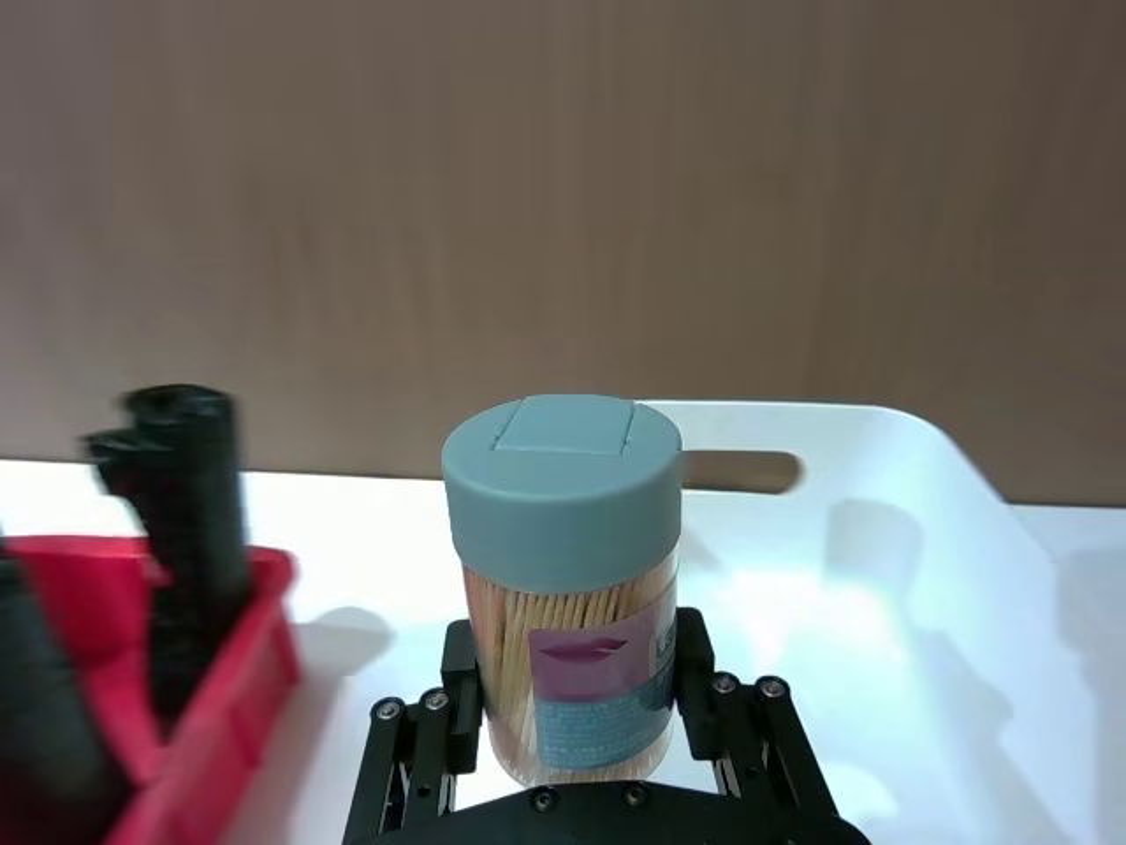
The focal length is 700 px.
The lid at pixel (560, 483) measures 4.2 centimetres across.
